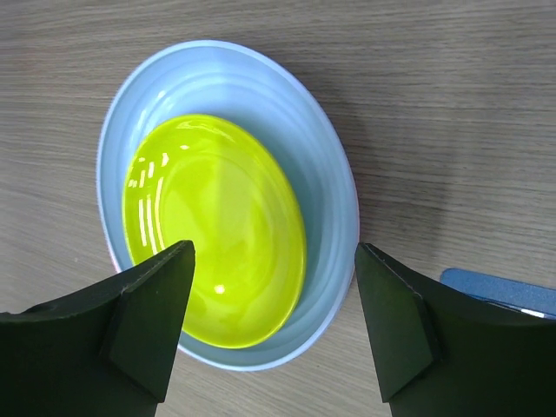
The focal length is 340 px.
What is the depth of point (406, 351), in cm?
9.1
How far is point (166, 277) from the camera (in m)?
0.112
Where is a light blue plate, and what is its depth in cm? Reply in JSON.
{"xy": [224, 80], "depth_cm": 19.9}
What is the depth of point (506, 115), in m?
0.160
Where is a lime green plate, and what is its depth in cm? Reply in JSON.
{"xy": [205, 184], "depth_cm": 22.1}
